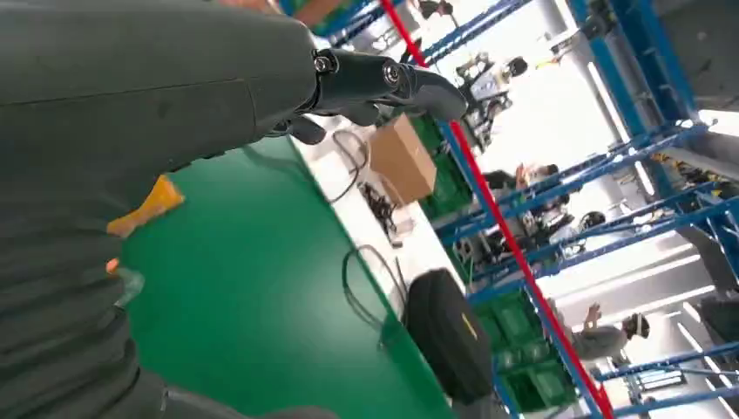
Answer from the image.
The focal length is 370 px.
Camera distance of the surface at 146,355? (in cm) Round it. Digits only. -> 35
